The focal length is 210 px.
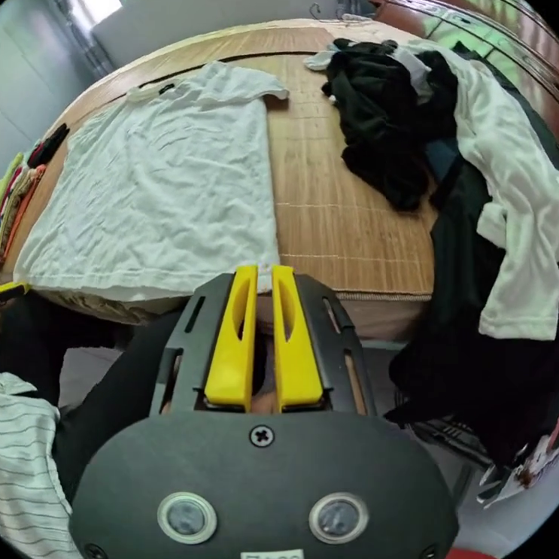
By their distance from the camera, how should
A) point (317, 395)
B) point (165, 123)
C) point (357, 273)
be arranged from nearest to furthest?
1. point (317, 395)
2. point (357, 273)
3. point (165, 123)

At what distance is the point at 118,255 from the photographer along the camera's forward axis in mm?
281

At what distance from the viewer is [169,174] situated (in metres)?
0.321

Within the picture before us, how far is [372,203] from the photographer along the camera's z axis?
11.10 inches

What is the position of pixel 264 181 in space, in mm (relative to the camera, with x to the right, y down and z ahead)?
(-21, -146, 293)

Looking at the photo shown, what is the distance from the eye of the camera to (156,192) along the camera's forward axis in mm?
310

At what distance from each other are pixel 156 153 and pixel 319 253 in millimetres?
392

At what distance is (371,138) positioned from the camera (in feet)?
0.840

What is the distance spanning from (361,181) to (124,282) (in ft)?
1.296

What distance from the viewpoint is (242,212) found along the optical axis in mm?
281

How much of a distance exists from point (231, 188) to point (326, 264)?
7.18 inches

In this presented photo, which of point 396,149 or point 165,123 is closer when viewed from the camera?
point 396,149

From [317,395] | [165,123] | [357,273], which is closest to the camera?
[317,395]

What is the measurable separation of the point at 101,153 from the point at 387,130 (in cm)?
68.7

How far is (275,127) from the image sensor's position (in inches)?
13.67

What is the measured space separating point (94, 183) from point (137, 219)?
24.3 centimetres

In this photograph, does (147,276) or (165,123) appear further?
(165,123)

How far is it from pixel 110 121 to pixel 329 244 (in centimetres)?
84.2

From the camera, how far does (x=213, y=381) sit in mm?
62

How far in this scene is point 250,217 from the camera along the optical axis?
0.277 m

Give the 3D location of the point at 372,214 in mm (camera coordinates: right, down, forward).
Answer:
(133, -93, 276)

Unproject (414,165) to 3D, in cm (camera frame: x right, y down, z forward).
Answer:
(21.9, -17.9, 26.7)
